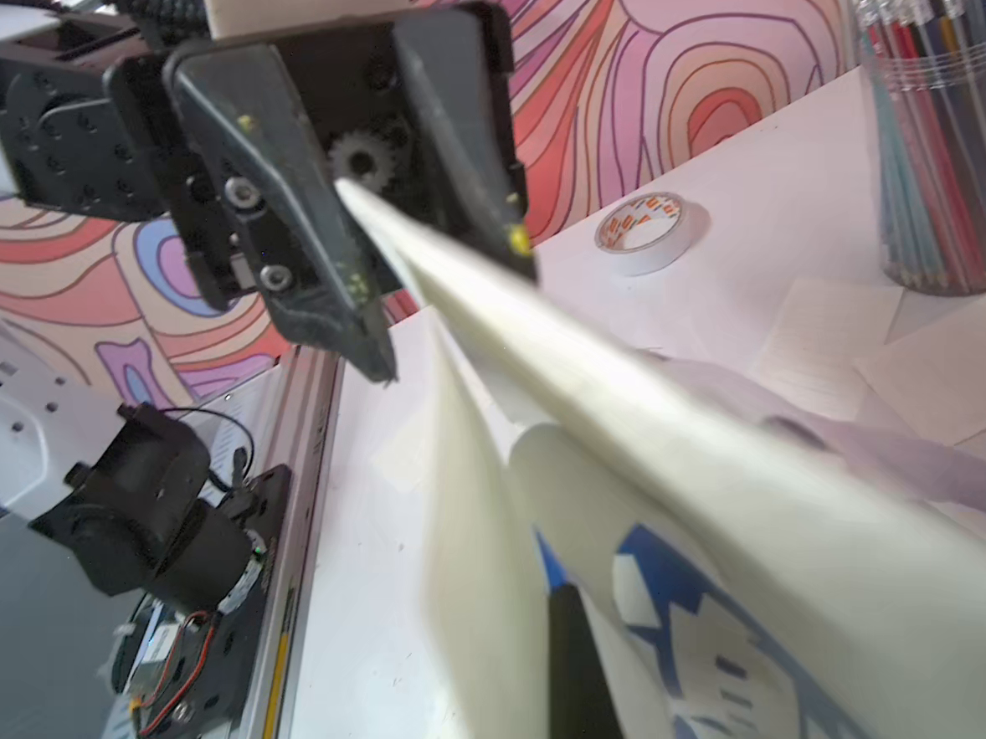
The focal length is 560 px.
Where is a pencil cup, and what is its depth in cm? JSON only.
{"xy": [959, 104], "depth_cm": 29.2}
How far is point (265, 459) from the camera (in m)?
0.548
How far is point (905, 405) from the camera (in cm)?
31.9
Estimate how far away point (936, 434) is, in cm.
30.2
